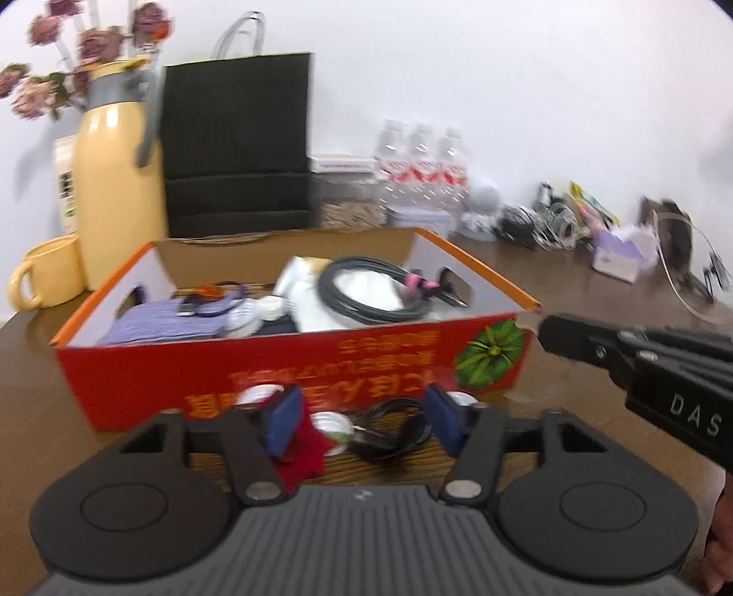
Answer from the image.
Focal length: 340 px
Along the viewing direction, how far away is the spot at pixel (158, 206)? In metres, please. 0.397 m
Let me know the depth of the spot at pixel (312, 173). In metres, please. 0.511 m
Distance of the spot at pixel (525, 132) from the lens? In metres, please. 0.674 m
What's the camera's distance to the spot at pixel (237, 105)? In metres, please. 0.448 m
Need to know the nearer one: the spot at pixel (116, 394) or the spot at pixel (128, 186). The spot at pixel (116, 394)
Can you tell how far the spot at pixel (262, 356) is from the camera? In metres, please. 0.179 m
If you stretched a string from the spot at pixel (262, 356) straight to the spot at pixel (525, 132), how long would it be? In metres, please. 0.794 m
